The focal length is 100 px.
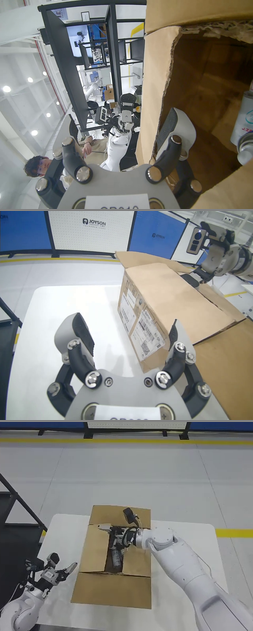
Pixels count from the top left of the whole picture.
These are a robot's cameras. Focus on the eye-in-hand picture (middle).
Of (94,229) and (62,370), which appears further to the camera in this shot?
(94,229)

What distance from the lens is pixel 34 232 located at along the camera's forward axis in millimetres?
1330

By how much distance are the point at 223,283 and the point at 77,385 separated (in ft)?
15.015

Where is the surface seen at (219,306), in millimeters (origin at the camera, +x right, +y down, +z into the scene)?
(227, -23, 223)

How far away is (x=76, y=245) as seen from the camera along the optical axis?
1740 millimetres

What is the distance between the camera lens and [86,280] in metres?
1.432

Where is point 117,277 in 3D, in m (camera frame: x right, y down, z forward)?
(-0.206, -0.674, 1.670)

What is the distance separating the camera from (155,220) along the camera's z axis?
72.85 inches

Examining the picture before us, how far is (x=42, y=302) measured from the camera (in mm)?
313

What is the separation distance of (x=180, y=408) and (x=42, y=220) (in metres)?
2.380

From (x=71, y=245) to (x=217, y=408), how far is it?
255.2cm

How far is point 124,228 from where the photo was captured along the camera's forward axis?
1.814 m

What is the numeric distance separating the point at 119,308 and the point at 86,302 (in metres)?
0.133

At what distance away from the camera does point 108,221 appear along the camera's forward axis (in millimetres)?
1644

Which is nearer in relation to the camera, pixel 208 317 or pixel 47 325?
pixel 208 317

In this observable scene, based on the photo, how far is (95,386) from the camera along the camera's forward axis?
0.054 meters

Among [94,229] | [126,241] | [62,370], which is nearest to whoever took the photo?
[62,370]
